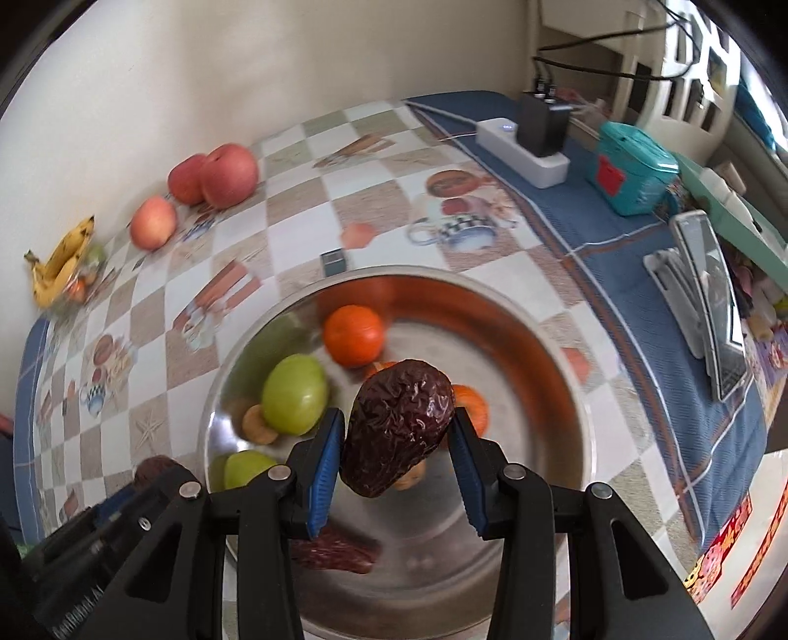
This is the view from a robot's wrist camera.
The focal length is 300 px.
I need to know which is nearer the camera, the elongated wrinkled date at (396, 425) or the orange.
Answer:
The elongated wrinkled date
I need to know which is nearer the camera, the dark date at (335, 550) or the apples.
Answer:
The dark date
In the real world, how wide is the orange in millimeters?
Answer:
39 mm
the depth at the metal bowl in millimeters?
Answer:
145 mm
